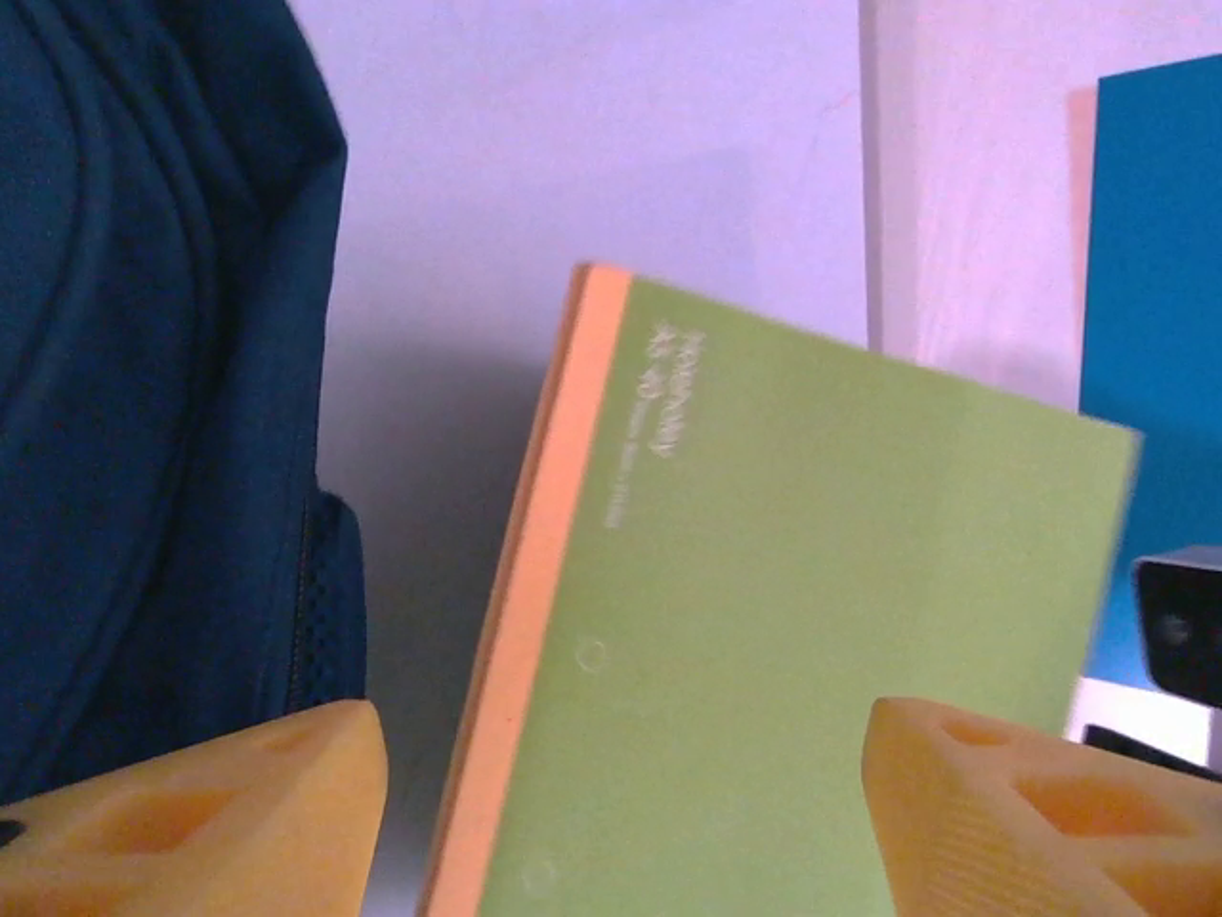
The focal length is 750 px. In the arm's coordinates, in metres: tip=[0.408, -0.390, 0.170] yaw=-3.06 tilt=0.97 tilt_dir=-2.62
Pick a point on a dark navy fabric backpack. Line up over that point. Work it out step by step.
Dark navy fabric backpack: pixel (184, 593)
Going straight down, the gripper lands at: (294, 624)
Offset right in the picture ≈ -0.014 m
Offset up in the picture ≈ 0.007 m
Picture right, in the arm's axes = (cos(yaw), sin(yaw)) = (cos(-3.06), sin(-3.06)) = (-0.997, -0.082)
Picture up, in the arm's axes = (-sin(yaw), cos(yaw)) = (0.082, -0.997)
Move = offset right × picture right + offset up × picture up = -0.014 × (-0.997, -0.082) + 0.007 × (0.082, -0.997) = (0.015, -0.006) m
Target = tip + move = (0.408, -0.390) + (0.015, -0.006) = (0.423, -0.396) m
Length of the move = √(0.015² + (-0.006)²) = 0.016 m
Lined up before the move (within 0.02 m)? 0.016 < 0.02, so yes
